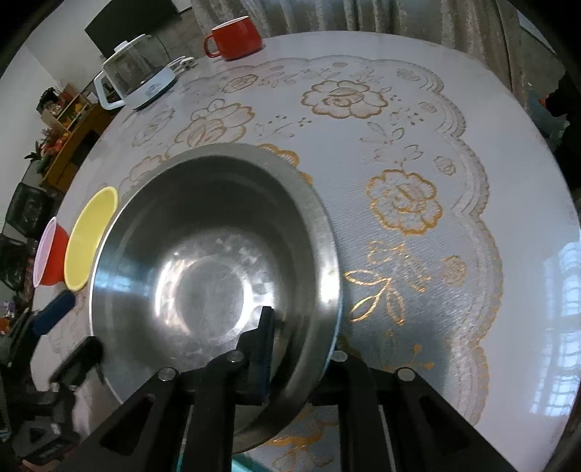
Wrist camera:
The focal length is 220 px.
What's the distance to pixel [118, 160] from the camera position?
29.0 cm

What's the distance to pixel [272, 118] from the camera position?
20.8 cm

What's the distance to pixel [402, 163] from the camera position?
15.4 cm

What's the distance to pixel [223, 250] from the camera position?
14.5 cm

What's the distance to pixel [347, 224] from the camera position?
14.9 cm

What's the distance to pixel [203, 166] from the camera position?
12.1 cm

